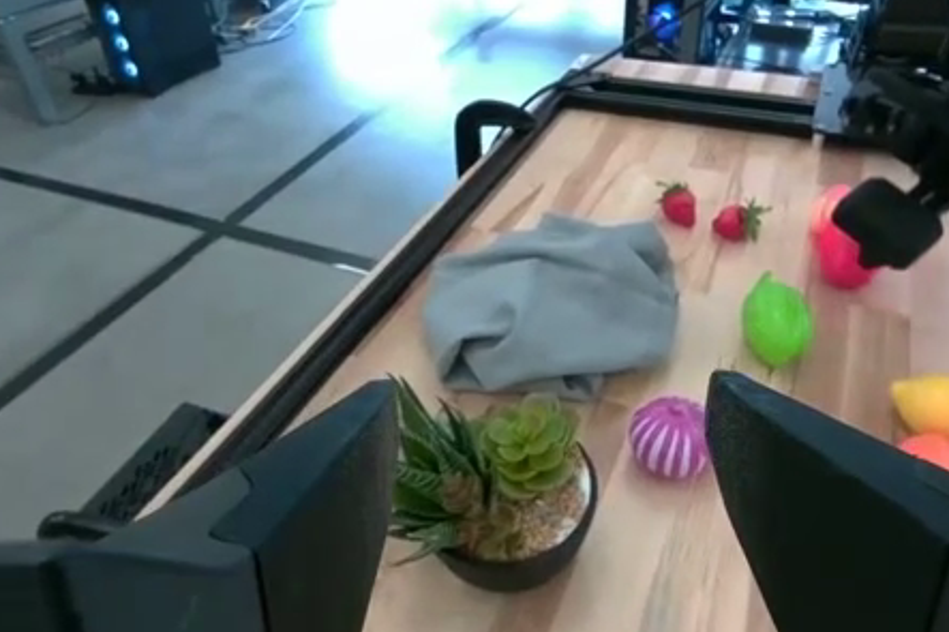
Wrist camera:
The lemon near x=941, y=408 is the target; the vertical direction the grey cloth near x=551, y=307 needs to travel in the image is down.
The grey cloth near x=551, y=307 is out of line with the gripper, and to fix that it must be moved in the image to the left.
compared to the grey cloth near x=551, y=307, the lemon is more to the right in this shot.
